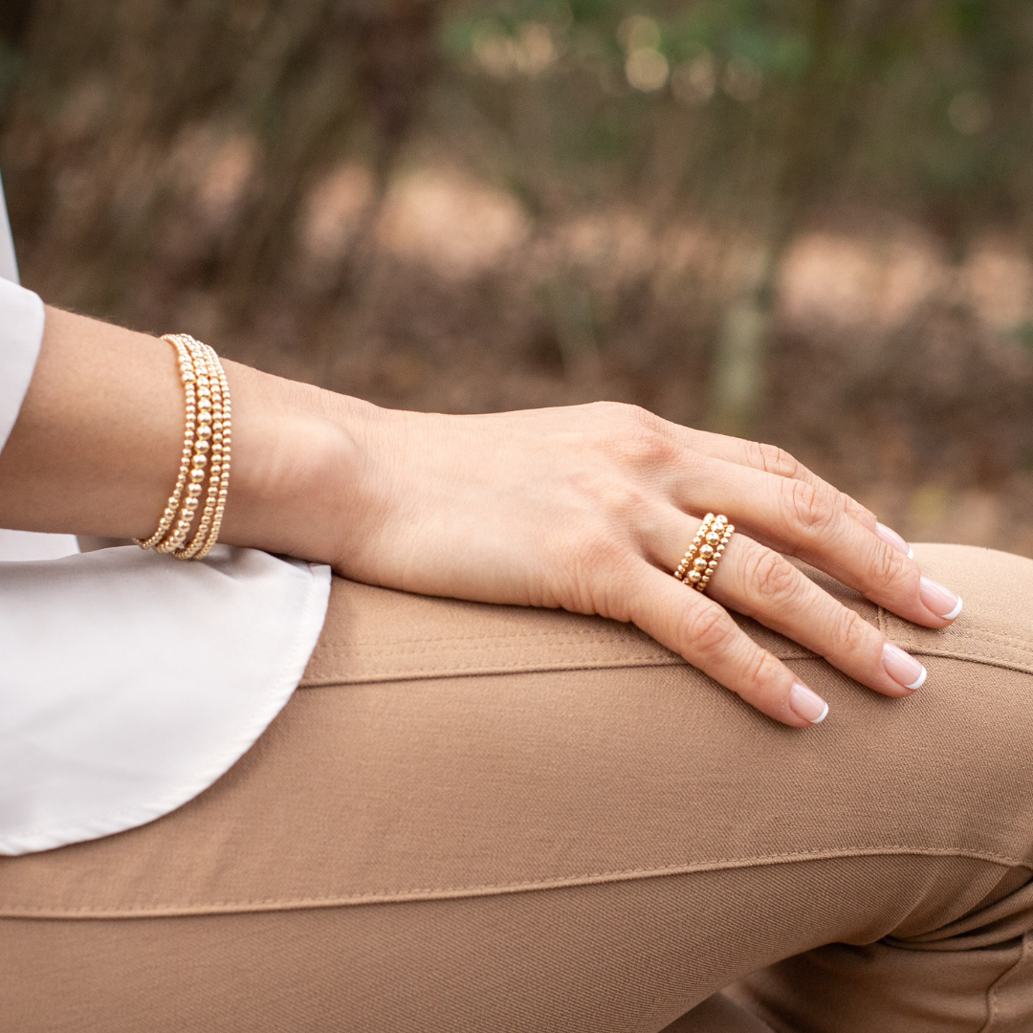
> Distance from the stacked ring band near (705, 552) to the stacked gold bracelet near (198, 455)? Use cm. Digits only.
14.0
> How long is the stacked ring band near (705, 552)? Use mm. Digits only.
21
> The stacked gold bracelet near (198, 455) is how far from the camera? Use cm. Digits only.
39.7
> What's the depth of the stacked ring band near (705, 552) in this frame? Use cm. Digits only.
42.3
